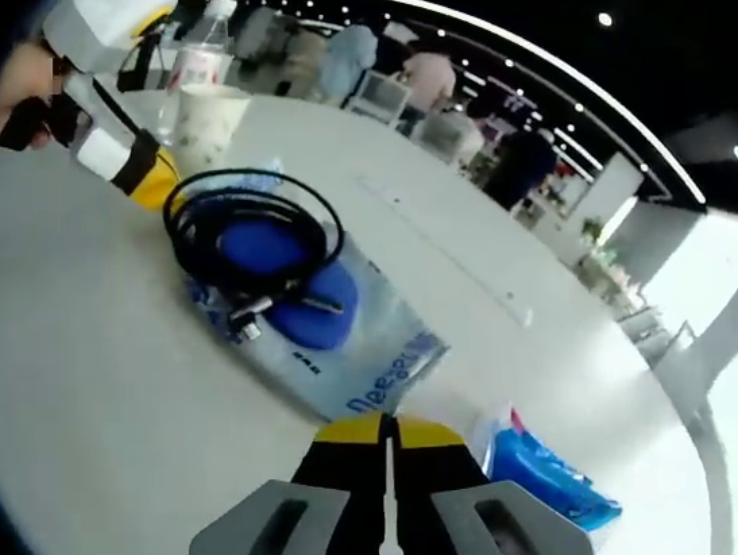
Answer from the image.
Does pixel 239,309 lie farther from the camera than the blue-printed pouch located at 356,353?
no
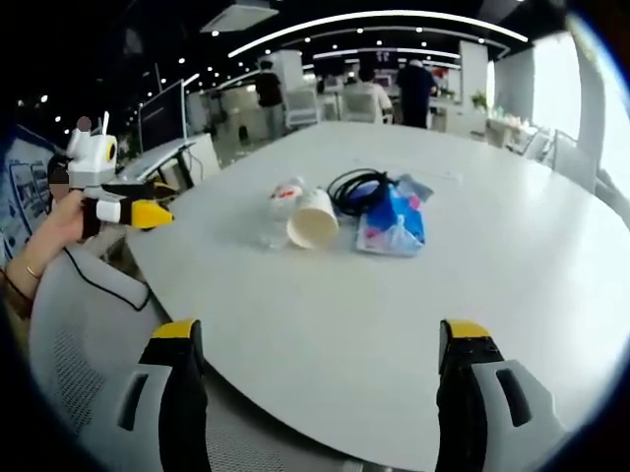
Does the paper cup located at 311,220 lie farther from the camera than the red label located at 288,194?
no
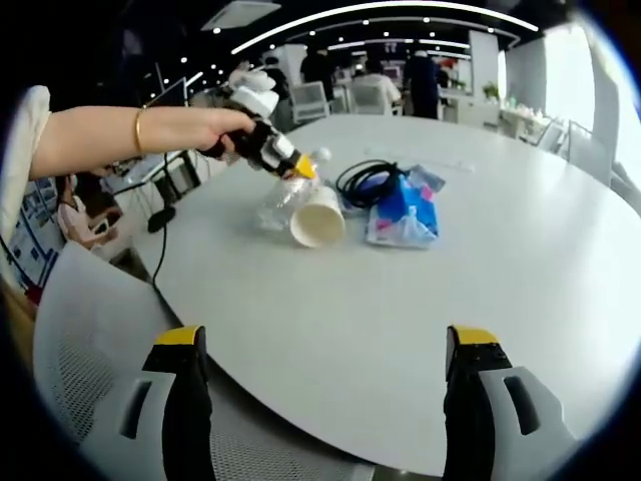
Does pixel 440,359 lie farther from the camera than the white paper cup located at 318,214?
no
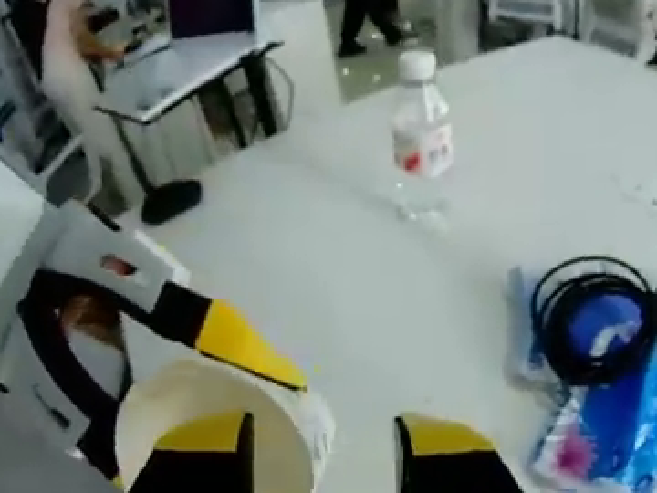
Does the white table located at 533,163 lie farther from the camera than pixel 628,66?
no
